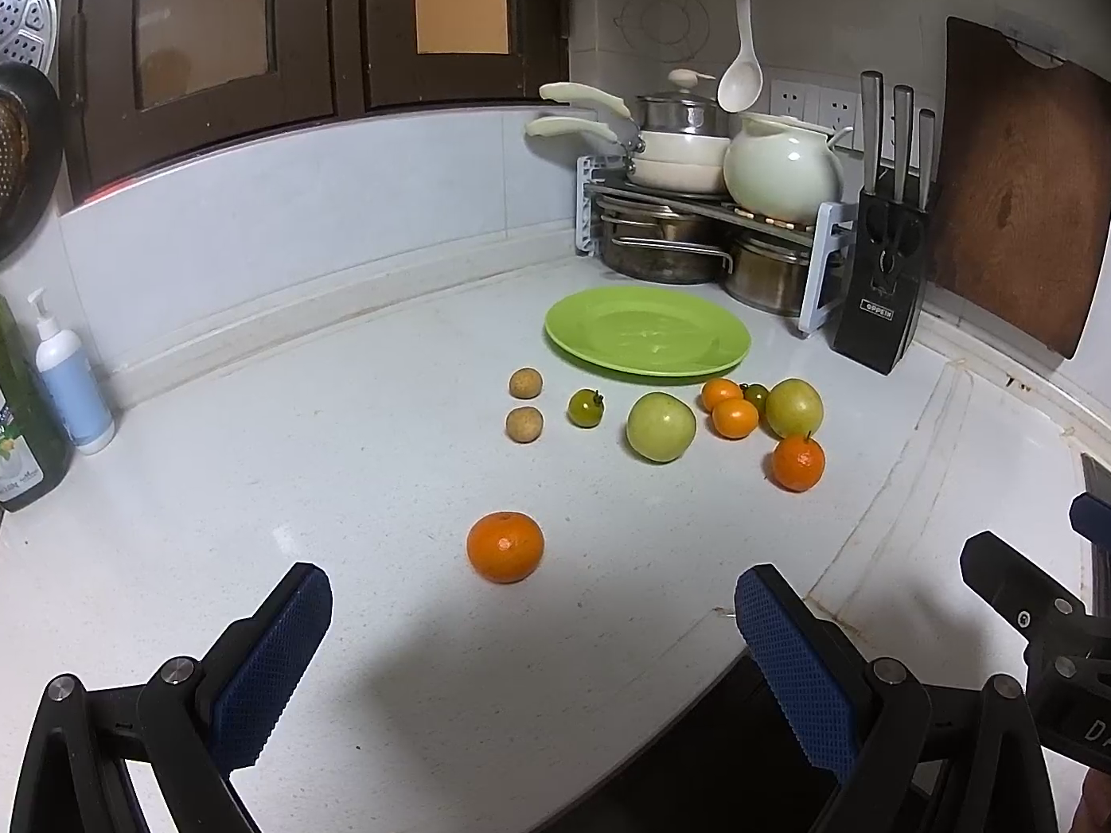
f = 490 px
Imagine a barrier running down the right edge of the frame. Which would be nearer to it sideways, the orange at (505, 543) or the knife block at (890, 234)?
the knife block
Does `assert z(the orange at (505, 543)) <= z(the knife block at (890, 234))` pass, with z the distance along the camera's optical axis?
yes
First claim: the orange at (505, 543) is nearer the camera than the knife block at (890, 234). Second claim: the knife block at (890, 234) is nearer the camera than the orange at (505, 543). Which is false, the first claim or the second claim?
the second claim
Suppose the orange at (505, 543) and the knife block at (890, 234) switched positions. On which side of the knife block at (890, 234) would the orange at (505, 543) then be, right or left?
right
